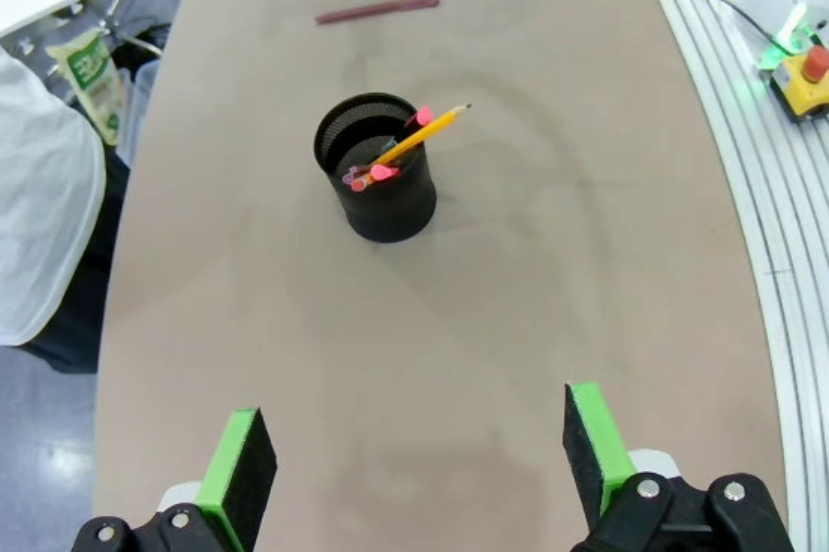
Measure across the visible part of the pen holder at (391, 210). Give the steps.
Real size ≈ 12.4 cm
Edge pixels: (356, 96), (392, 241)
Apparent size = √((392 − 356)² + (241 − 96)²) = 149 px
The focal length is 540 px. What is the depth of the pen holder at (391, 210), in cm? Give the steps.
Distance from the camera = focal length × real size / apparent size = 540 × 12.4 / 149 = 44.9 cm
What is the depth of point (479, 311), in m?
0.43
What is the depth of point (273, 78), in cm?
55.6
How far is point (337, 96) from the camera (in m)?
0.53
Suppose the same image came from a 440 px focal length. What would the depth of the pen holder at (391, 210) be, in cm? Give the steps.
Distance from the camera = focal length × real size / apparent size = 440 × 12.4 / 149 = 36.6 cm
